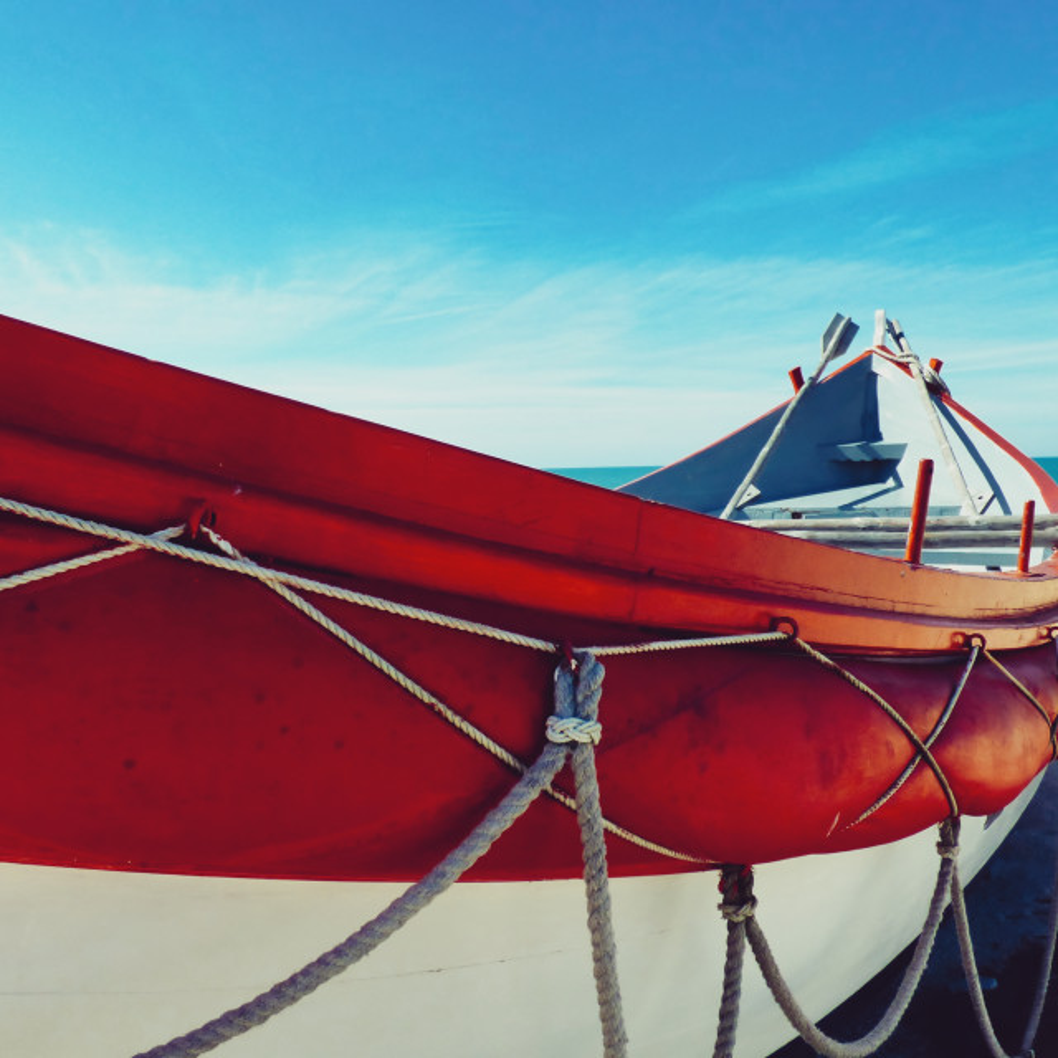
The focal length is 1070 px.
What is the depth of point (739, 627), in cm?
196.8
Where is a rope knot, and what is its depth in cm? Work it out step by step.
Pixel: (577, 701)
Edges: (571, 741), (584, 650)
Apparent span = √((584 − 571)² + (741 − 650)²) = 92 px
Actual span ≈ 14.4 cm
Distance from the camera = focal length × actual span / apparent span = 1070 × 14.4 / 92 = 167.5 cm
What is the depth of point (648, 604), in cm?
186.2
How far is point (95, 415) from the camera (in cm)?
152.7
